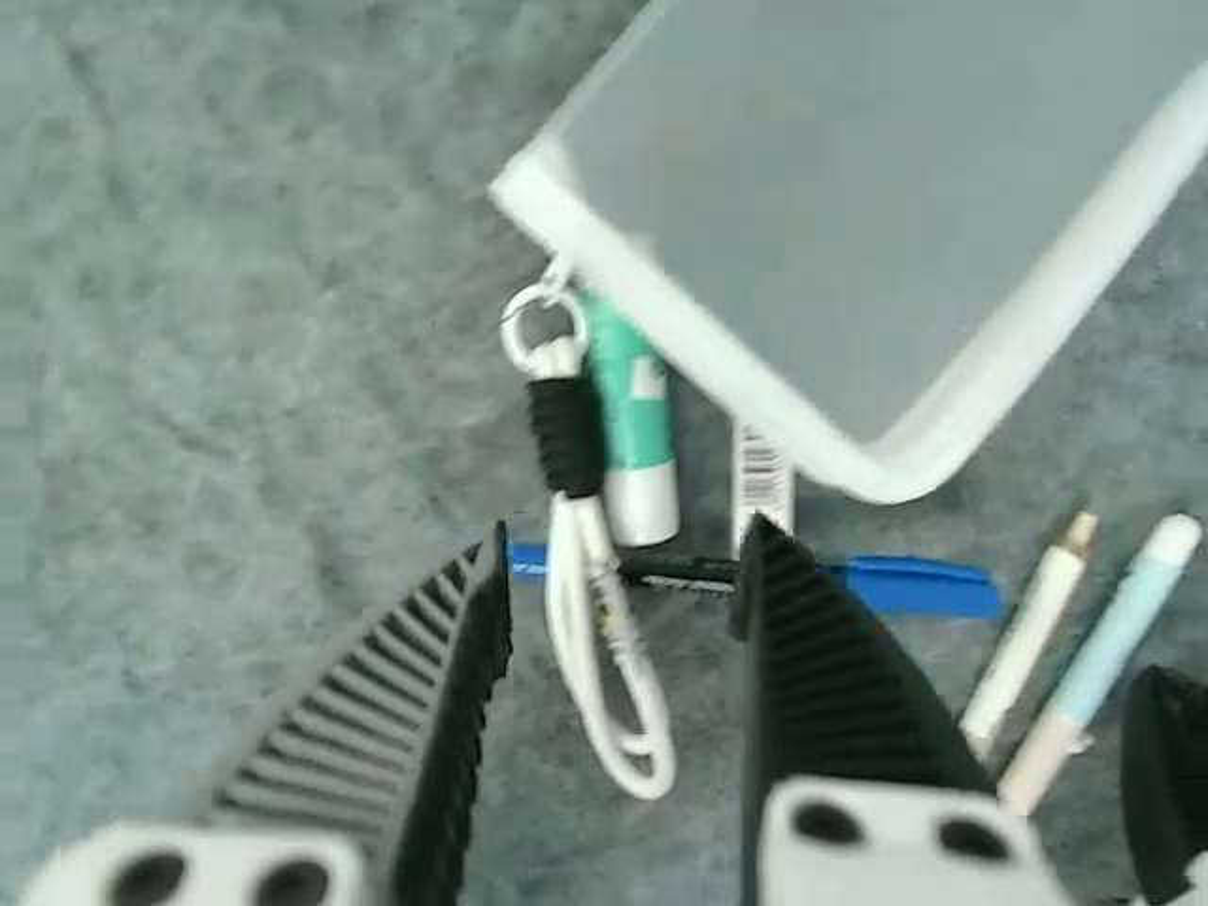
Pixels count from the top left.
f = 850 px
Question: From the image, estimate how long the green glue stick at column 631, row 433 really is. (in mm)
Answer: 62 mm

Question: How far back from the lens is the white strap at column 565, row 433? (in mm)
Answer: 218 mm

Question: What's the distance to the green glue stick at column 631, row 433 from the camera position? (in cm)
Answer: 22.5 cm

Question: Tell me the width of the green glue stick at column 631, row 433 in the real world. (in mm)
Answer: 18 mm

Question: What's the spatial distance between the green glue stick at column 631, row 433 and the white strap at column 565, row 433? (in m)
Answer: 0.019 m

